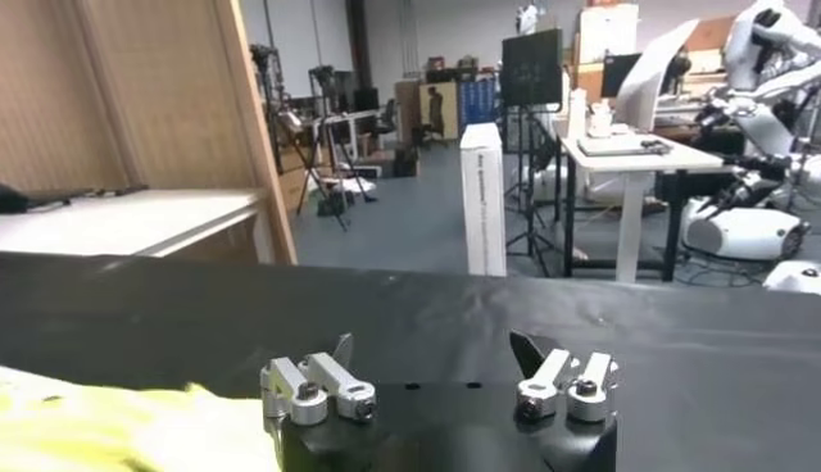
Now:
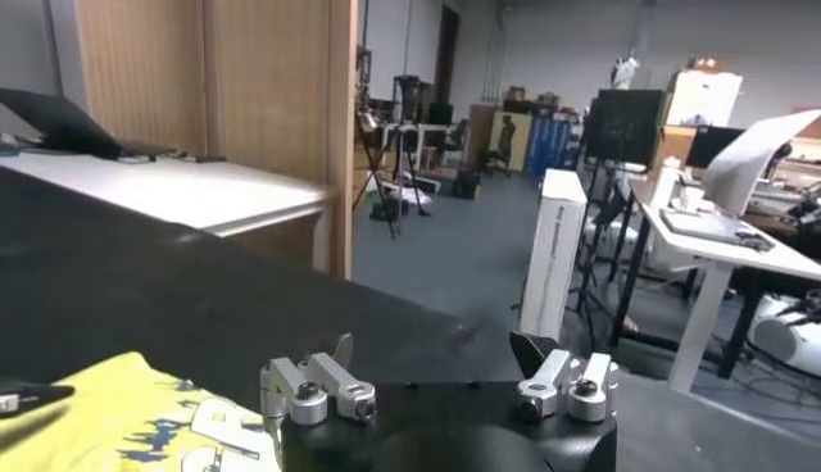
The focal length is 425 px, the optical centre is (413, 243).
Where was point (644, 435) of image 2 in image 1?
[552, 320]
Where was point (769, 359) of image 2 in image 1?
[703, 255]
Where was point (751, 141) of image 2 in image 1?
[648, 60]
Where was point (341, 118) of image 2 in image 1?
[252, 116]
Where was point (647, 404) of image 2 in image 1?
[555, 297]
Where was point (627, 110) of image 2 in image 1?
[531, 54]
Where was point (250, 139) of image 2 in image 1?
[168, 160]
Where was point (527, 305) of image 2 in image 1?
[471, 254]
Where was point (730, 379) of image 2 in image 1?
[673, 280]
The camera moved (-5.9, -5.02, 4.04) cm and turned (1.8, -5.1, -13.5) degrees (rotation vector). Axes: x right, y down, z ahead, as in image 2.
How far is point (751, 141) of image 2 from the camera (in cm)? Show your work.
Same point in image 1: (648, 60)
Lens distortion: small
Corrected for the turn = (648, 60) rotated by (-1.8, 5.1, 13.5) degrees = (734, 132)
Shift in x = 734 − 751 = -17 px
Pixels from centre = 734 − 413 = 321 px
Depth = (focal length × move right − pixels from centre × move ahead) / shift = (425 × (-5.9) − 321 × 4.04) / (-17) = (-2507.5 − 1296.84) / (-17) = -3804.34 / (-17) = 223.8 cm
